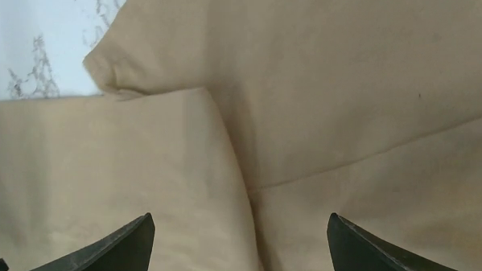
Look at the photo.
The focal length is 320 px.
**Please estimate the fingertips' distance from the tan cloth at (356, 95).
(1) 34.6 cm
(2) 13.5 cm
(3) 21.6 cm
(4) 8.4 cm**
(4)

